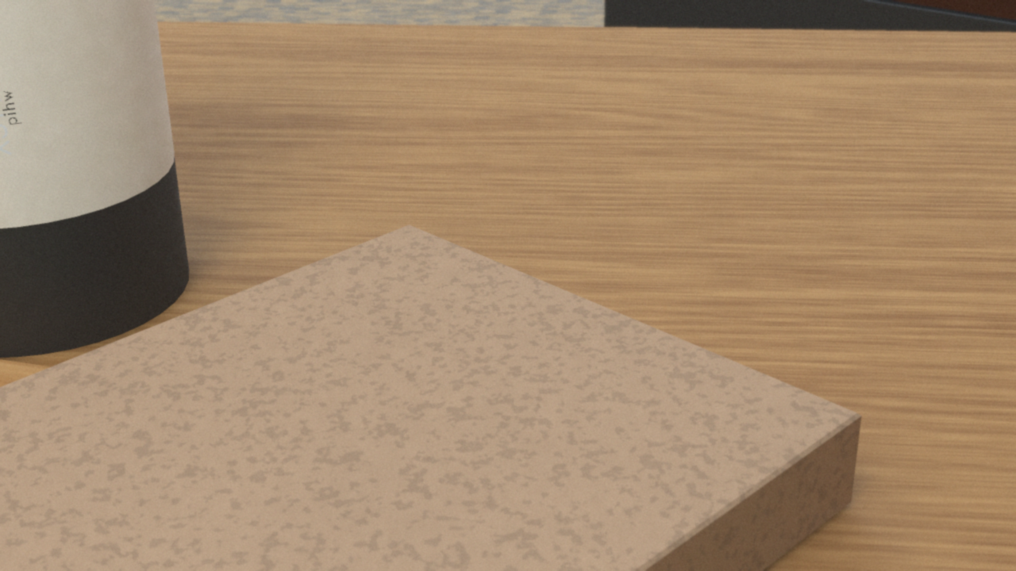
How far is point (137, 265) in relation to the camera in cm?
39.9

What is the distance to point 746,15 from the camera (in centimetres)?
130.5

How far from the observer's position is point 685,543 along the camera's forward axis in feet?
0.886

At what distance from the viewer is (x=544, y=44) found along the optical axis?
0.659 meters

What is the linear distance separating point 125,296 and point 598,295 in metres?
0.141

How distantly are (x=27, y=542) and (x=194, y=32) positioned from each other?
0.455m

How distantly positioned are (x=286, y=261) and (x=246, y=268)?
1.3cm

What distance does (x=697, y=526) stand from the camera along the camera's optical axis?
0.273 m

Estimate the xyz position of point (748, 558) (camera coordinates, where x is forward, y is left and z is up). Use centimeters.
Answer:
(29.2, -5.1, -5.8)

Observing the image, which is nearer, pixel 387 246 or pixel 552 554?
pixel 552 554

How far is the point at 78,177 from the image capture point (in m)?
0.375

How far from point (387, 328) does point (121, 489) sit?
8.6cm

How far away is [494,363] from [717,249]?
141 mm

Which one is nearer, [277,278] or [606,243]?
[277,278]

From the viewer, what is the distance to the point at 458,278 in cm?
37.4

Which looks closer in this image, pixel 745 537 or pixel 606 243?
pixel 745 537

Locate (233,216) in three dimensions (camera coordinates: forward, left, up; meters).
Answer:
(0.478, 0.096, 0.024)

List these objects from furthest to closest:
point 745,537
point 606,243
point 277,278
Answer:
point 606,243, point 277,278, point 745,537

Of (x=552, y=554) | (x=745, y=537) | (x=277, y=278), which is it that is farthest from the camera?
(x=277, y=278)

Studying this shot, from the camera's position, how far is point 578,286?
0.426 meters

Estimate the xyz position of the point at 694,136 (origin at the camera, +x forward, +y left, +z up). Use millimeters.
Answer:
(544, -74, 59)

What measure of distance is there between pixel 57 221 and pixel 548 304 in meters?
0.138

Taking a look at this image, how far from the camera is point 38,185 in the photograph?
1.213 feet
